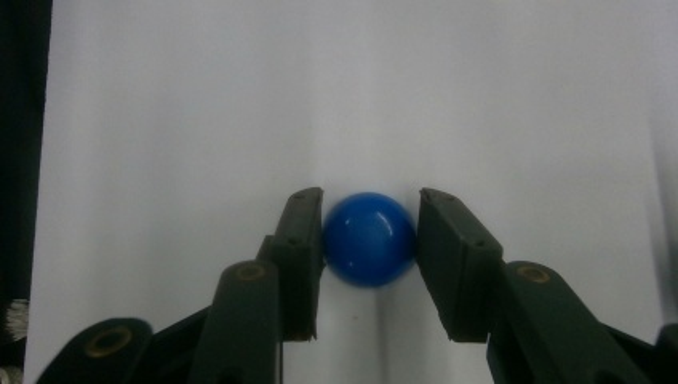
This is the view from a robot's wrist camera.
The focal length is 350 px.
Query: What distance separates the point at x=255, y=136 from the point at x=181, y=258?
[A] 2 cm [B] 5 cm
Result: [B]
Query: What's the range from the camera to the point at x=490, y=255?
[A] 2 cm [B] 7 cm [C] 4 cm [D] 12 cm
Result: [B]
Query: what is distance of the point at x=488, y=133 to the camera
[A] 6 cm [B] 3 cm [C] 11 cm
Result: [C]
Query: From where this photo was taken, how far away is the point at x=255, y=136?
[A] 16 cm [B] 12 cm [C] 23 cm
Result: [B]
